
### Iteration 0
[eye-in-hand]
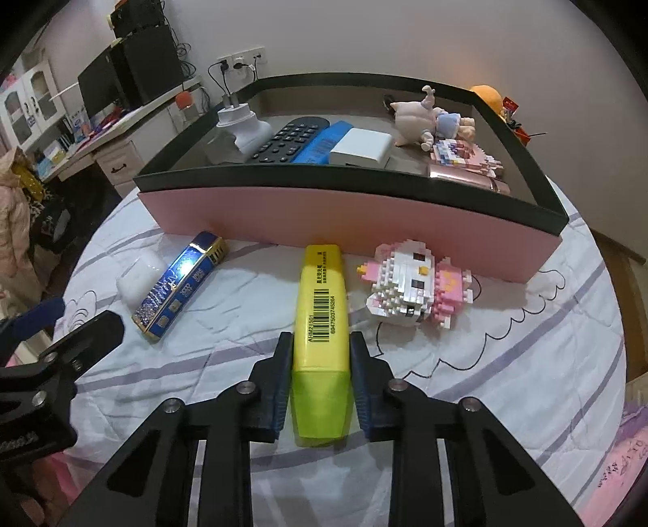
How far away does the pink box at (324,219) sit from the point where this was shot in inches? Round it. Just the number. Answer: 5
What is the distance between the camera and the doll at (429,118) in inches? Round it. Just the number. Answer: 7

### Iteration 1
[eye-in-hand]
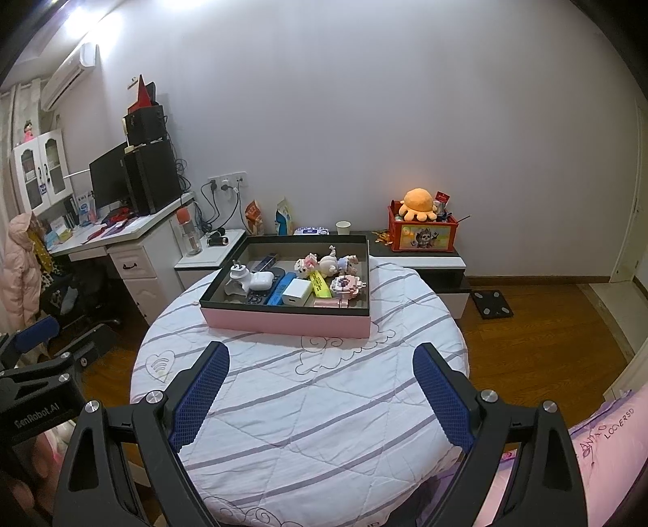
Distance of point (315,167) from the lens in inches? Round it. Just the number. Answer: 47
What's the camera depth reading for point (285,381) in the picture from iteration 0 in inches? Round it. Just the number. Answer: 4
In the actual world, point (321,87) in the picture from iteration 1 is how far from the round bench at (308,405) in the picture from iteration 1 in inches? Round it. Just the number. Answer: 50
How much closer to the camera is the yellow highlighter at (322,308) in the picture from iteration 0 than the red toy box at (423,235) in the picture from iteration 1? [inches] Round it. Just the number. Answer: 39
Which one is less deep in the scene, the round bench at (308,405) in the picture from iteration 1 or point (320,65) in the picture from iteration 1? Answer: round bench at (308,405) in the picture from iteration 1
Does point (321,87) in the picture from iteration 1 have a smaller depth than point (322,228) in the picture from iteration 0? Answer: nope
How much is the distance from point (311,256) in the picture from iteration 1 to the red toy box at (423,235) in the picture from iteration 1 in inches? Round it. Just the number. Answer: 32
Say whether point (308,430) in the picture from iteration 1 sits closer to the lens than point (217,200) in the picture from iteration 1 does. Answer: yep
